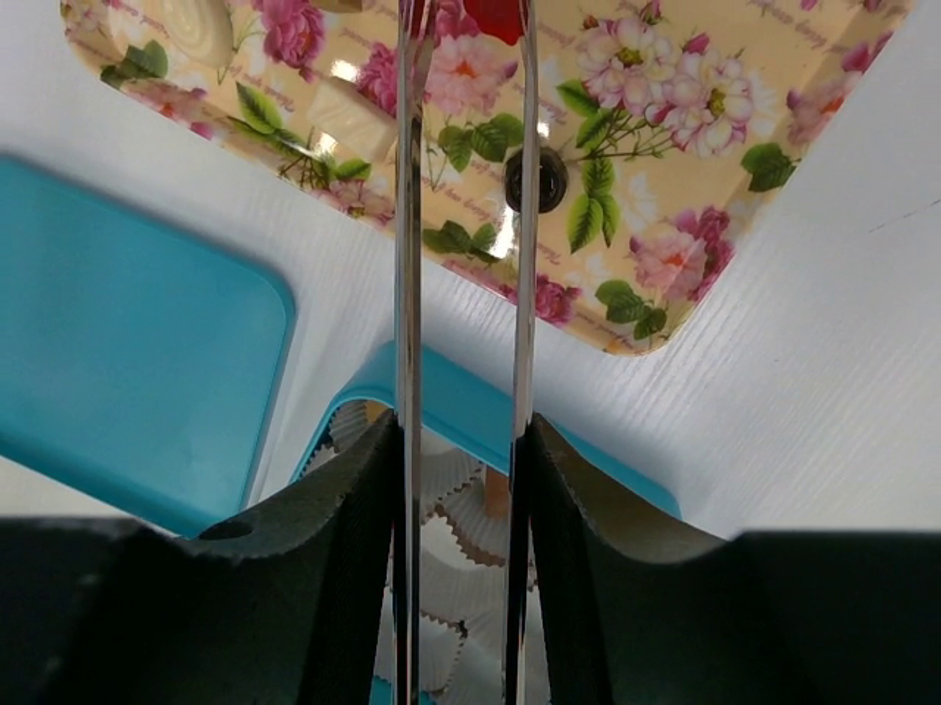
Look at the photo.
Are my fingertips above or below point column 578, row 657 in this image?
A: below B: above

B

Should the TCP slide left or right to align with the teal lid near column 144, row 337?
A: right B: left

B

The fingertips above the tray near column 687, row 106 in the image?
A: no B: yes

A

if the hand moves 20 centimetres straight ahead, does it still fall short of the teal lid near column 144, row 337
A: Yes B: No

B

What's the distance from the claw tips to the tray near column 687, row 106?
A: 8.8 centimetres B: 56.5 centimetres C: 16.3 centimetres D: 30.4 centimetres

C

